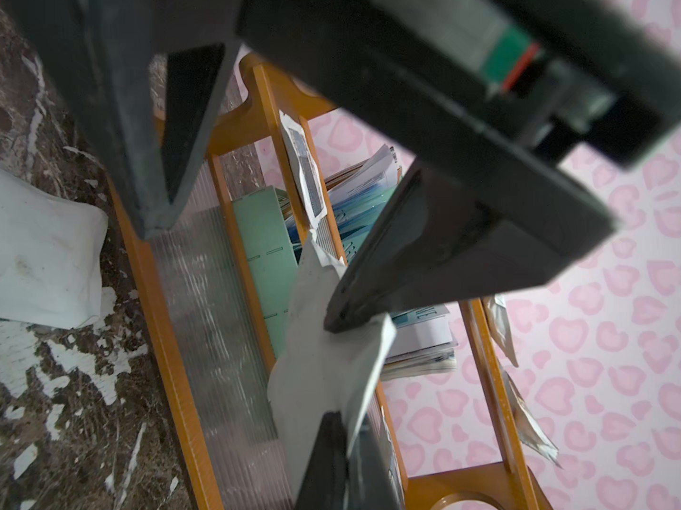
nearer the camera? pixel (499,334) or pixel (267,317)
1. pixel (499,334)
2. pixel (267,317)
1
nearer the camera? pixel (163,434) or pixel (583,273)
1. pixel (163,434)
2. pixel (583,273)
1
nearer the camera? pixel (13,179) or pixel (54,192)
1. pixel (54,192)
2. pixel (13,179)
2
How far do you reckon pixel (583,273) is from pixel (372,159)?
1. 10.4 inches
2. 19.6 inches
3. 5.5 inches
4. 3.0 inches
2
Camera distance of pixel (372,159)?
1. 17.6 inches
2. 9.3 inches
1
What is the direct line distance between pixel (54,192) and pixel (267,317)?
1. 22.9 inches
2. 48.4 inches
3. 5.1 inches
4. 10.8 inches
4
How far would I have to move to get from pixel (13,179) to pixel (163,434) in a straight line?
1. 8.4 inches
2. 4.1 inches
1
